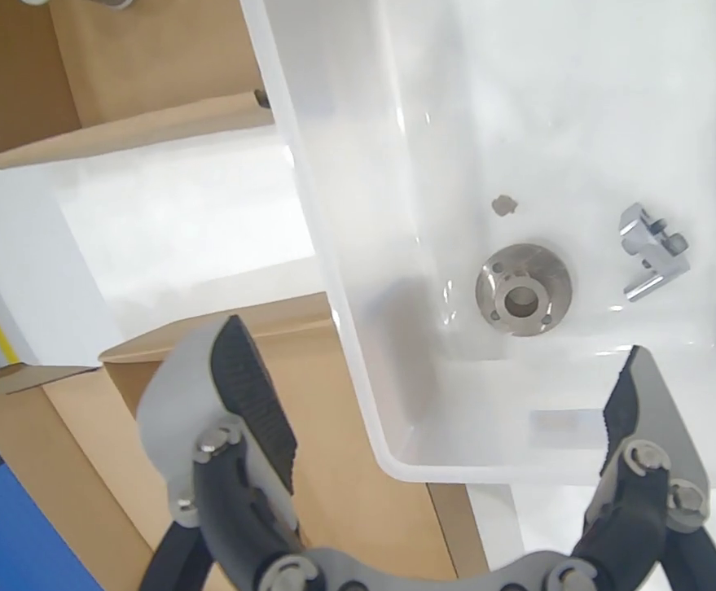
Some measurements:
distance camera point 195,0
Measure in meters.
Approximately 0.236 m.
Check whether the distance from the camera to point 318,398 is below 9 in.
No.
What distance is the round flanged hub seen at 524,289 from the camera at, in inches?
Approximately 8.0 in.
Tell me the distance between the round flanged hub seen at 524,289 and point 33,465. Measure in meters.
Approximately 0.498 m.
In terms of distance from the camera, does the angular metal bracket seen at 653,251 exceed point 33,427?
No.
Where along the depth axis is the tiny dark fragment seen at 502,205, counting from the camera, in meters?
Approximately 0.210 m.
